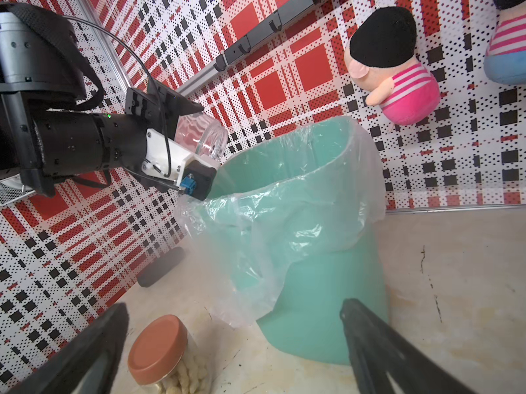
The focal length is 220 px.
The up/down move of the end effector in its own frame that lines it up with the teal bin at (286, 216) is 0.8 inches down.
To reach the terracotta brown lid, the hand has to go left.
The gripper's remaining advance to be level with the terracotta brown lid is 4.6 inches.
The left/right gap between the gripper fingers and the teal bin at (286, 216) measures 1.9 inches right.
